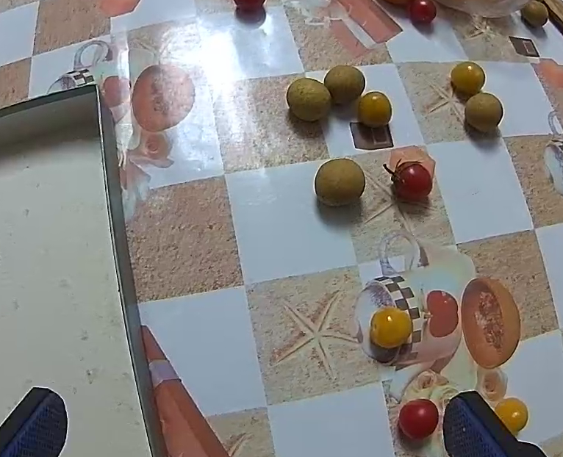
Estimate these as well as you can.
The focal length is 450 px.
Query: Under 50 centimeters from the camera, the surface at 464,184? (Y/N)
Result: Y
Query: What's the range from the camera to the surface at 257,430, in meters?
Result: About 0.222 meters.
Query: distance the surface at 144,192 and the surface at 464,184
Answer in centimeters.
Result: It's about 19.8 centimeters.
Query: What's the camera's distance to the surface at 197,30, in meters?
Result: Around 0.299 meters.
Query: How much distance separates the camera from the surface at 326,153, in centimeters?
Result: Maybe 27.3 centimeters.
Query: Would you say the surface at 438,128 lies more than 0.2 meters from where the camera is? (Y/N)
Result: Y
